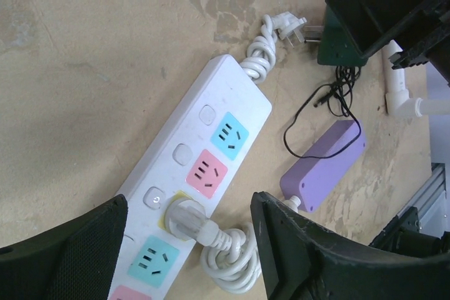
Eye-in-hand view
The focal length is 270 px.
### Which would a vertical shutter slit moving right-to-left across the frame expose last, the white plug at column 189, row 217 or the purple bar at column 324, row 165?
(1) the purple bar (2) the white plug
(2) the white plug

### Suppose each object is pasted where the other one was. Is the purple bar at column 324, row 165 now to the right or left of the white plug at column 189, row 217?
(1) left (2) right
(1) left

### To crop the purple bar at column 324, row 165 out of the photo while keeping the white plug at column 189, row 217, which edge should you trim from: bottom or top?
(1) bottom (2) top
(2) top

